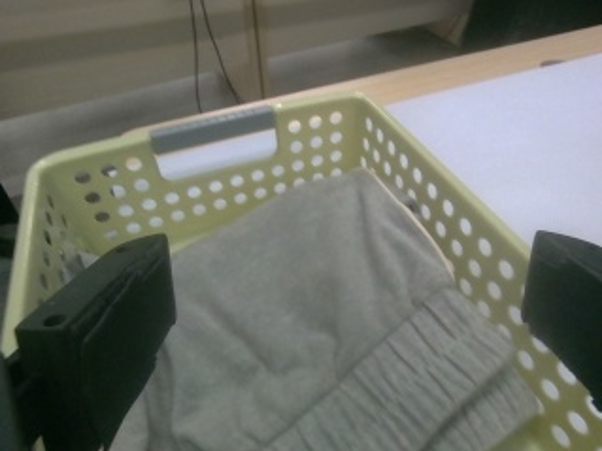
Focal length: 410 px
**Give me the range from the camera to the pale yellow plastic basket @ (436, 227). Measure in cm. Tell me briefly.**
In this image, the depth of the pale yellow plastic basket @ (436, 227) is roughly 22.7 centimeters.

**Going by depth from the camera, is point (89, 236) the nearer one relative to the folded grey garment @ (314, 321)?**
No.

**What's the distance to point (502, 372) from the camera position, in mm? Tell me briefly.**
The camera sees point (502, 372) at a depth of 177 millimeters.

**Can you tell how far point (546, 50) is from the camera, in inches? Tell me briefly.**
From the viewpoint of this photo, point (546, 50) is 22.2 inches away.

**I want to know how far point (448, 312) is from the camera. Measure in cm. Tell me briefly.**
Point (448, 312) appears at a camera distance of 18.6 centimeters.

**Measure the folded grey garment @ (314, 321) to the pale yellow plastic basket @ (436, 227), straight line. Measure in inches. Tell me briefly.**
From the folded grey garment @ (314, 321) to the pale yellow plastic basket @ (436, 227) it is 3.4 inches.

